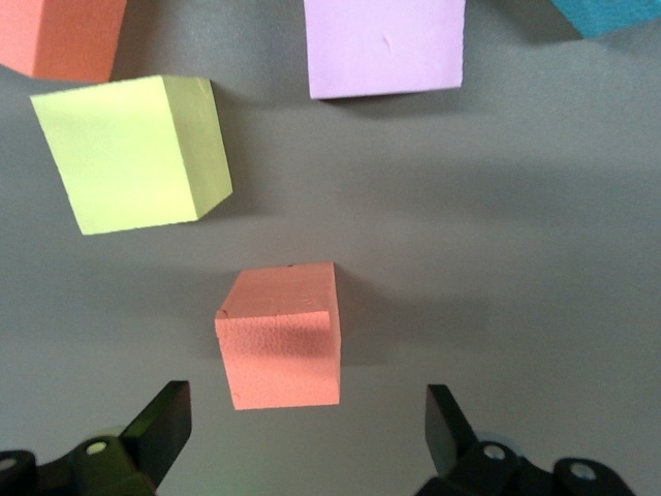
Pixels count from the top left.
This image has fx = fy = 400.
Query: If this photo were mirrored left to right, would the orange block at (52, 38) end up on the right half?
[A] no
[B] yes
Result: [B]
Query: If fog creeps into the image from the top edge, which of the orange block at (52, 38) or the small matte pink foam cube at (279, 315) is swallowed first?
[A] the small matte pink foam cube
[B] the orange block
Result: [B]
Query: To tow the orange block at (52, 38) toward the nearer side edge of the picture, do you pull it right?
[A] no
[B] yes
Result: [A]
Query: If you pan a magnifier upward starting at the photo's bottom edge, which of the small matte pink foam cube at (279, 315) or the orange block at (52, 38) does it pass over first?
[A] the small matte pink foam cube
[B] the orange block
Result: [A]
